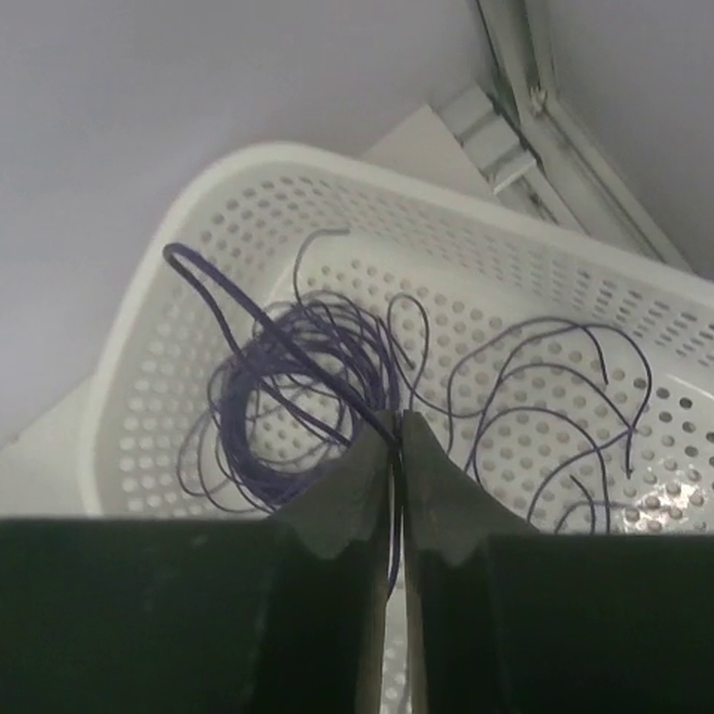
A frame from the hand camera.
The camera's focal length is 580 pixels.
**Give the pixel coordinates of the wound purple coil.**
(271, 409)

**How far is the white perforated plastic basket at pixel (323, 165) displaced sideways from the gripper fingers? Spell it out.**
four centimetres to the left

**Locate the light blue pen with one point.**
no light blue pen in view

